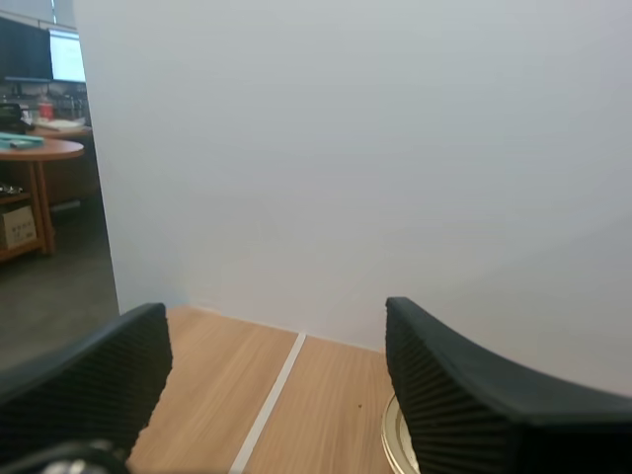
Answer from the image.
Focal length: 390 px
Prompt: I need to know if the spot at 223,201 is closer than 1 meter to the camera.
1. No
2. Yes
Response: 2

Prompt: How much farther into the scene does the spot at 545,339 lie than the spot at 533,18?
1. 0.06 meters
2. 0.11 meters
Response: 2

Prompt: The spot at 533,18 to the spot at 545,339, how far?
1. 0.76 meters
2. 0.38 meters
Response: 2

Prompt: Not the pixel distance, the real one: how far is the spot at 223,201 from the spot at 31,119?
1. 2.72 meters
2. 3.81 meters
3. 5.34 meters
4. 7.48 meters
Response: 1

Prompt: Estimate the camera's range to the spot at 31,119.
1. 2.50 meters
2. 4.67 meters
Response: 1

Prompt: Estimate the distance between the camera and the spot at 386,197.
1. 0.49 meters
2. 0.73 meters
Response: 1

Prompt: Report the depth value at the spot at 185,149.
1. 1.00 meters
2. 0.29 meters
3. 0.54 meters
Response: 3

